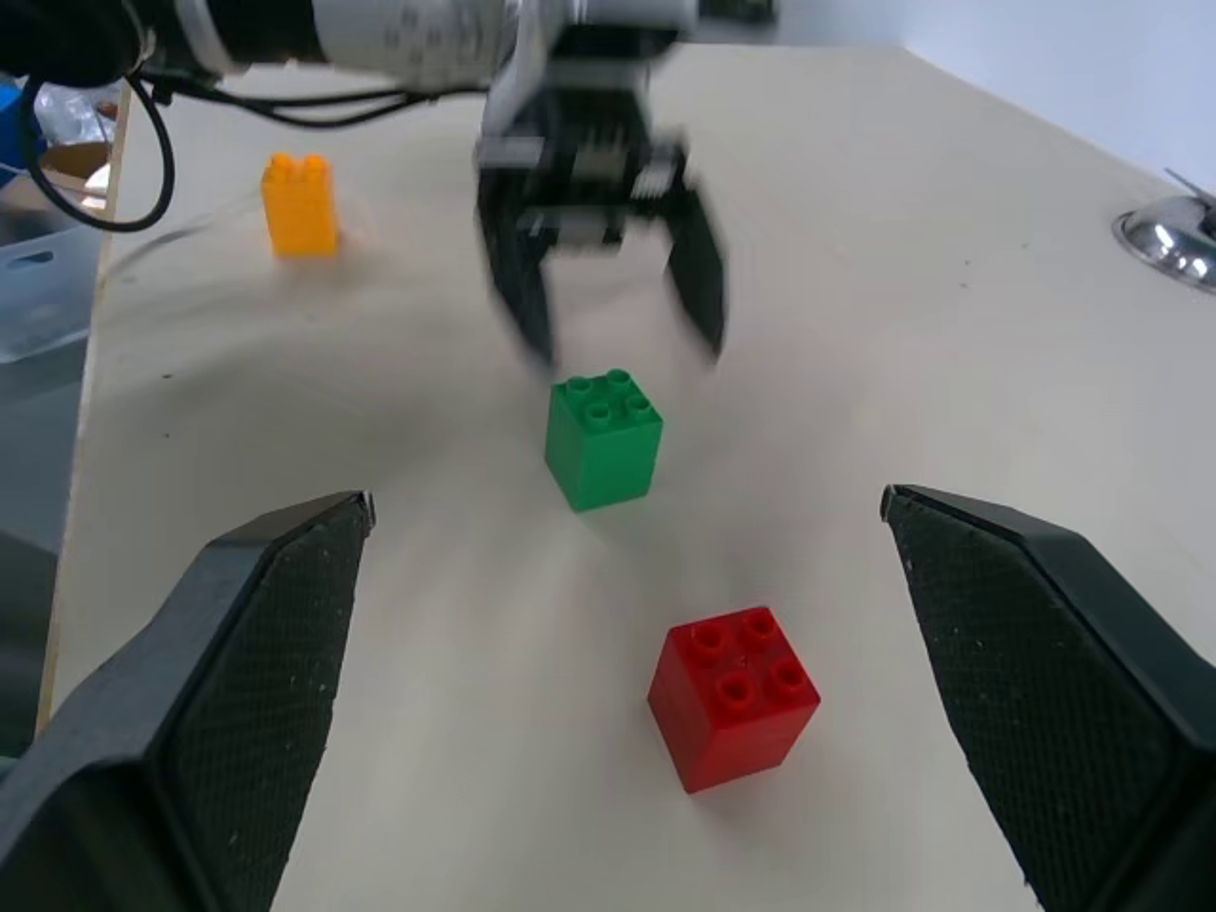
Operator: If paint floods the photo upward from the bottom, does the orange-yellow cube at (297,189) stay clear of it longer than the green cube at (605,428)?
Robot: yes
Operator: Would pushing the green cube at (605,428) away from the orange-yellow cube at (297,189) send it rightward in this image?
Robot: yes
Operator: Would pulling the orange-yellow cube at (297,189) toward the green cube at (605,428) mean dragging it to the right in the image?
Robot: yes
